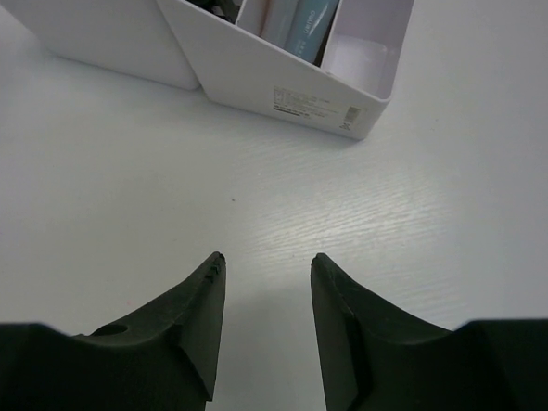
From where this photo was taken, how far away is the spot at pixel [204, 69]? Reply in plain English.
The distance from the camera to the spot at pixel [204, 69] is 0.255 metres.

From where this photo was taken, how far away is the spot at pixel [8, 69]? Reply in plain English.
The distance from the camera to the spot at pixel [8, 69] is 0.324 metres.

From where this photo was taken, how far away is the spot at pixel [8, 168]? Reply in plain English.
The distance from the camera to the spot at pixel [8, 168] is 0.307 metres.

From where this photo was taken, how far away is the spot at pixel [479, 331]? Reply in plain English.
The distance from the camera to the spot at pixel [479, 331] is 0.035 metres.

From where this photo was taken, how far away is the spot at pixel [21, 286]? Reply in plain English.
The distance from the camera to the spot at pixel [21, 286] is 0.288 metres.

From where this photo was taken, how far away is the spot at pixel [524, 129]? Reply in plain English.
The distance from the camera to the spot at pixel [524, 129] is 0.296 metres.

